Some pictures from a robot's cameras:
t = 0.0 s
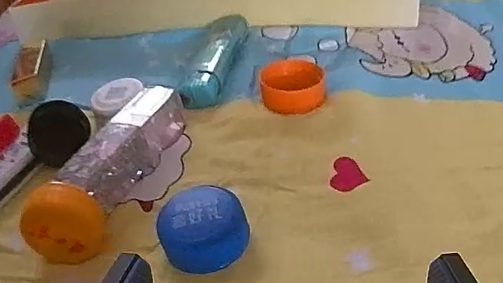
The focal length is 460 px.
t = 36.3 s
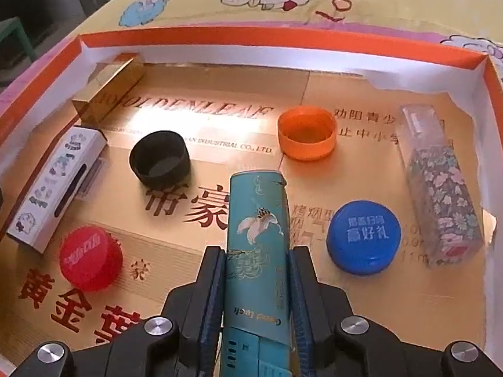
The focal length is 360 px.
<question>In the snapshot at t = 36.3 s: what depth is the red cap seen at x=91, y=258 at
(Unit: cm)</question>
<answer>Close to 14.1 cm.</answer>
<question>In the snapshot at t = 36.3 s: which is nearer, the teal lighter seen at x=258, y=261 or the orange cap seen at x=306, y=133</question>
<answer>I'd say the teal lighter.</answer>
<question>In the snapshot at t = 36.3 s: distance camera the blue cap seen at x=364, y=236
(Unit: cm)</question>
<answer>The depth is 13.0 cm.</answer>
